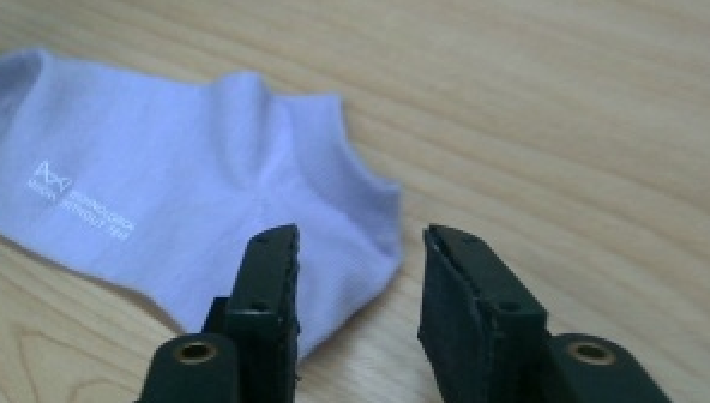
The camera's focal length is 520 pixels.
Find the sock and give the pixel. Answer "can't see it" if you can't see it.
(171, 200)
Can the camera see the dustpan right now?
No.
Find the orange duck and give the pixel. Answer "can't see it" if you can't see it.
can't see it
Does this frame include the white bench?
No.
